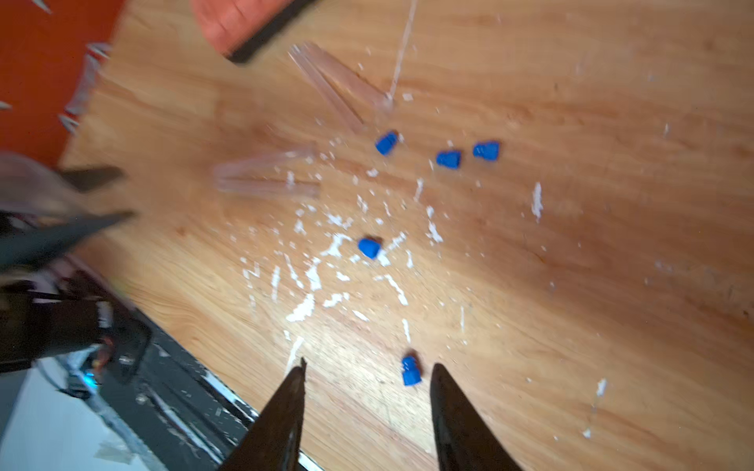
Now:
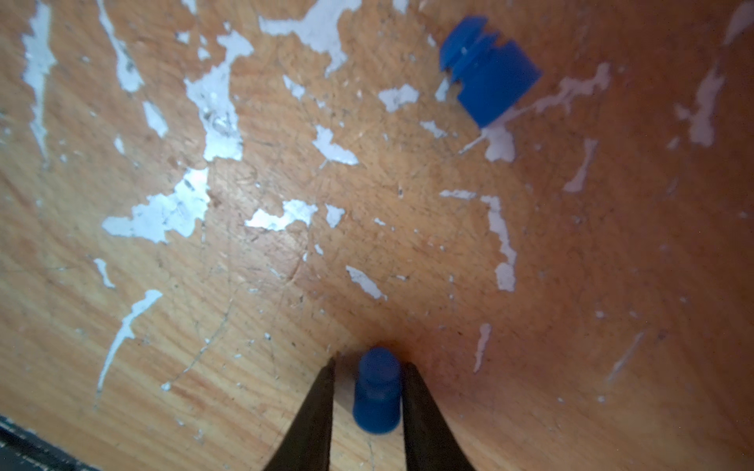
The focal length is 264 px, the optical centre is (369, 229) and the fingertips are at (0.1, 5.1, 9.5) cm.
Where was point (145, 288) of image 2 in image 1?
[298, 337]
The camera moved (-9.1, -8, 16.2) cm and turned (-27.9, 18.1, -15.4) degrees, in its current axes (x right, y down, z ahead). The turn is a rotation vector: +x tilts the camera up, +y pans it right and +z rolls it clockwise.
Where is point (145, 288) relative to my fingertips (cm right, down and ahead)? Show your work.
In image 1: (298, 337)
Lens distortion: small, but non-square pixels can throw off triangulation
Depth by eye ≈ 8.9 cm
Right of the camera ≈ -7.5 cm
Down from the camera ≈ 1.8 cm
Offset = (right, down, depth) - fingertips = (-7.5, 1.8, 8.9) - (0.1, 5.1, 9.5) = (-7.6, -3.3, -0.6) cm
Would closing now pinch that exact spot? no
